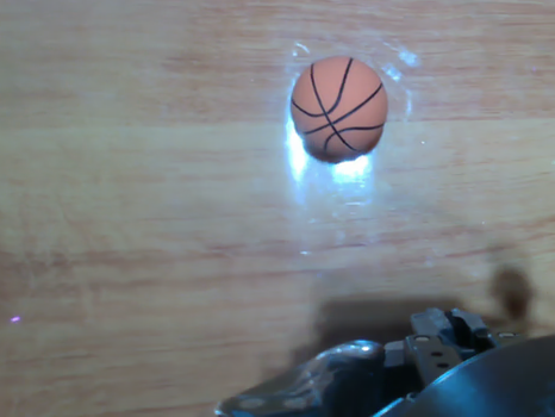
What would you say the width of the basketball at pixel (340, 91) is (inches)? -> 2.3 inches
